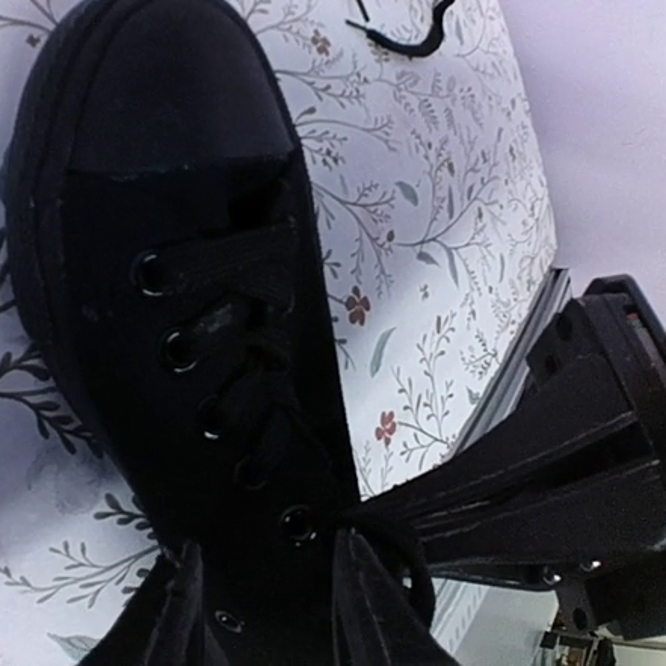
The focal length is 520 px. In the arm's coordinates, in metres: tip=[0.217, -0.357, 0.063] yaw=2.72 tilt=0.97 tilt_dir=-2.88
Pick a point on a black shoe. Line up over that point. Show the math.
Black shoe: at (169, 287)
Spot straight below the gripper: (220, 540)
Gap right in the picture ≈ -0.013 m
Gap up in the picture ≈ 0.053 m
Picture right, in the arm's axes = (cos(yaw), sin(yaw)) = (cos(2.72), sin(2.72)) = (-0.912, 0.409)
Picture up, in the arm's axes = (-sin(yaw), cos(yaw)) = (-0.409, -0.912)
Move = gap right · picture right + gap up · picture up = -0.013 · (-0.912, 0.409) + 0.053 · (-0.409, -0.912) = (-0.010, -0.054) m
New position = tip + move = (0.217, -0.357) + (-0.010, -0.054) = (0.207, -0.411) m
Length of the move = √((-0.010)² + (-0.054)²) = 0.055 m
Lined up before the move (within 0.02 m)? 0.055 ≥ 0.02, so no
